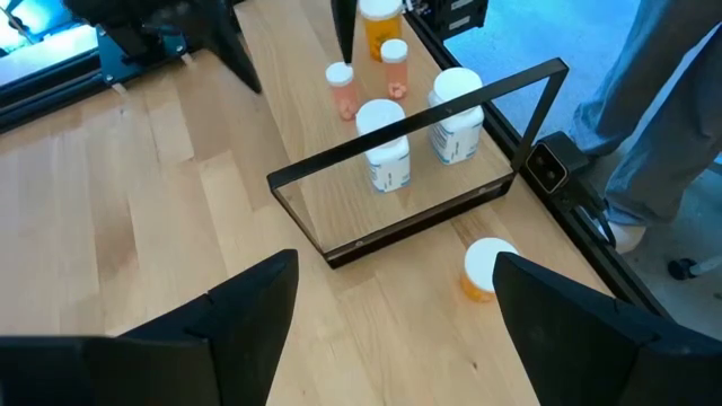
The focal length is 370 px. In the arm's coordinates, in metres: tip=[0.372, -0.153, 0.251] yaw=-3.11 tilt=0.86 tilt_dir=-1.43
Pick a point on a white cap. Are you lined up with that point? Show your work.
White cap: at (480, 259)
Where the gripper would land, going straight down: (412, 362)
Error right in the image: about 0.061 m
Error up in the image: about 0.070 m
Image right, in the arm's axes = (cos(yaw), sin(yaw)) = (cos(-3.11), sin(-3.11)) = (-1.000, -0.032)
Image up, in the arm's axes = (-sin(yaw), cos(yaw)) = (0.032, -1.000)
Move = error right * image right + error up * image up = 0.061 * (-1.000, -0.032) + 0.070 * (0.032, -1.000) = (-0.059, -0.072) m
Goal = tip + move = (0.372, -0.153) + (-0.059, -0.072) = (0.313, -0.225) m
Distance to move = sqrt((-0.059)^2 + (-0.072)^2) = 0.093 m
Lined up (within 0.02 m)? 0.093 >= 0.02, so no
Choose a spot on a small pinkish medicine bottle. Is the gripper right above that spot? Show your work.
Small pinkish medicine bottle: at (395, 49)
Where the gripper would land, going straight down: (412, 362)
Error right in the image: about 0.005 m (as if seen from straight overhead; perspective puts the point's pixel left of the landing spot)
Error up in the image: about 0.270 m
Image right, in the arm's axes = (cos(yaw), sin(yaw)) = (cos(-3.11), sin(-3.11)) = (-1.000, -0.032)
Image up, in the arm's axes = (-sin(yaw), cos(yaw)) = (0.032, -1.000)
Move = error right * image right + error up * image up = 0.005 * (-1.000, -0.032) + 0.270 * (0.032, -1.000) = (0.004, -0.270) m
Goal = tip + move = (0.372, -0.153) + (0.004, -0.270) = (0.376, -0.423) m
Distance to move = sqrt(0.004^2 + (-0.270)^2) = 0.270 m
Lined up (within 0.02 m)? 0.270 >= 0.02, so no
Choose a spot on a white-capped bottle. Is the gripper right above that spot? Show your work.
White-capped bottle: at (455, 133)
Where the gripper would land, going straight down: (412, 362)
Error right in the image: about 0.050 m
Error up in the image: about 0.170 m
Image right, in the arm's axes = (cos(yaw), sin(yaw)) = (cos(-3.11), sin(-3.11)) = (-1.000, -0.032)
Image up, in the arm's axes = (-sin(yaw), cos(yaw)) = (0.032, -1.000)
Move = error right * image right + error up * image up = 0.050 * (-1.000, -0.032) + 0.170 * (0.032, -1.000) = (-0.045, -0.172) m
Goal = tip + move = (0.372, -0.153) + (-0.045, -0.172) = (0.327, -0.325) m
Distance to move = sqrt((-0.045)^2 + (-0.172)^2) = 0.178 m
Lined up (within 0.02 m)? 0.178 >= 0.02, so no
